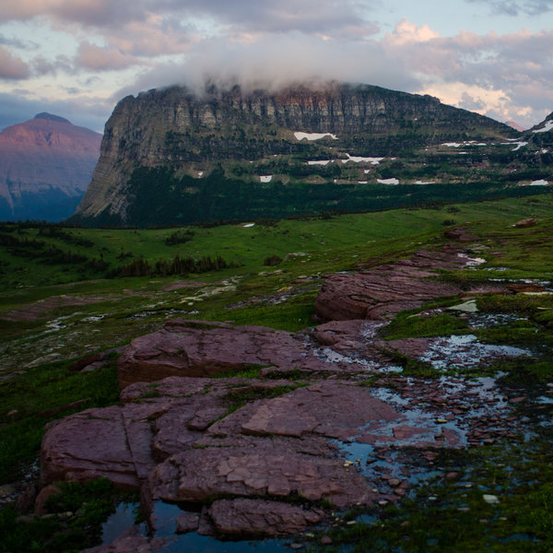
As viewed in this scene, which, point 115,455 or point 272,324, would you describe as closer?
point 115,455

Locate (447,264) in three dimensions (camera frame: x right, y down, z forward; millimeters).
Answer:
(25127, -1693, 60500)

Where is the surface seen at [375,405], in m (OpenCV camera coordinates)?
(4.38, 5.72, 18.19)

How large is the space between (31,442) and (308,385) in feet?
50.1

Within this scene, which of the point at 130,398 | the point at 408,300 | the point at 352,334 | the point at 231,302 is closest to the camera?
the point at 130,398

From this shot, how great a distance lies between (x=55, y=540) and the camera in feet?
42.7

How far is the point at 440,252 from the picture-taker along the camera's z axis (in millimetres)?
73375

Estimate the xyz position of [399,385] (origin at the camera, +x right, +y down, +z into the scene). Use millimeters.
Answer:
(6099, 5414, 20406)

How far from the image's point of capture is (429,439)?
49.9 feet

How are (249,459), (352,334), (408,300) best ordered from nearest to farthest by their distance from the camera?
(249,459) < (352,334) < (408,300)

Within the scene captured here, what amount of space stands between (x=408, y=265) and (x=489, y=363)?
1435 inches

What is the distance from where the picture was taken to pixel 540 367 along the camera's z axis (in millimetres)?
19578

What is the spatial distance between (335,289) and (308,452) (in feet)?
89.7

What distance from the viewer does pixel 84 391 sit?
30.2 metres

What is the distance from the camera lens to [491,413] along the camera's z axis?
1653 cm

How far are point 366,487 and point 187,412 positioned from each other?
31.4ft

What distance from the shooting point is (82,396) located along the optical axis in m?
29.1

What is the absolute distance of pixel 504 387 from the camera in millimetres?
18562

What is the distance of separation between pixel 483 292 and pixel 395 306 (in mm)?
7693

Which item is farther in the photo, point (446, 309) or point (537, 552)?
point (446, 309)

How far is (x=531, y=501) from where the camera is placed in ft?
36.1

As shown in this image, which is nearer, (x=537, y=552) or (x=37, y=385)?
(x=537, y=552)

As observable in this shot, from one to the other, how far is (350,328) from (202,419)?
55.5 ft
